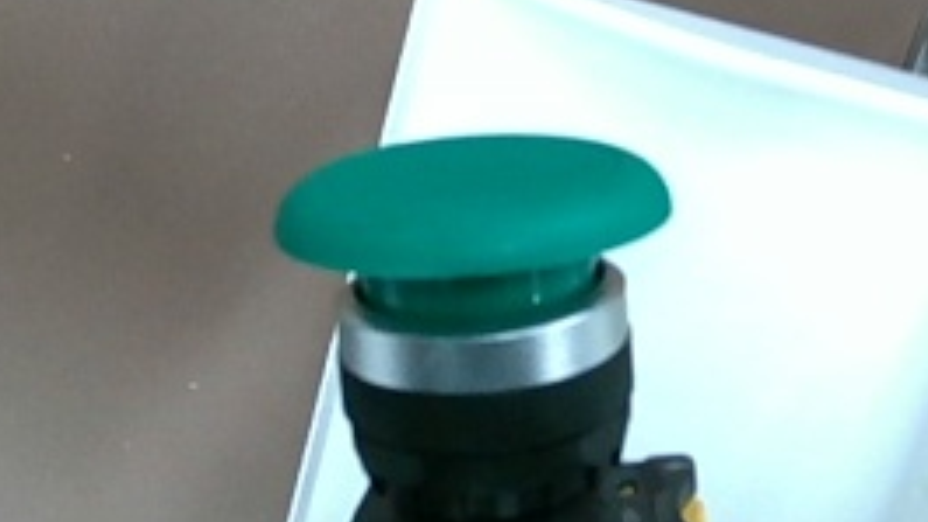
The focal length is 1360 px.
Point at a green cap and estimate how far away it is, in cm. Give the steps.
Location: (478, 201)
Endpoints: (286, 246), (660, 221)
Span in the image = sqrt((660 - 286)^2 + (246 - 221)^2) = 375 px
Actual span ≈ 3.6 cm
Depth = focal length * actual span / span in the image = 1360 * 3.6 / 375 = 13.1 cm
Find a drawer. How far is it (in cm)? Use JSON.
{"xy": [838, 331], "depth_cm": 41.4}
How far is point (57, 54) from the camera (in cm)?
46.0
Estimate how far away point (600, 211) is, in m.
0.130
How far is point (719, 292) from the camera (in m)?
0.410
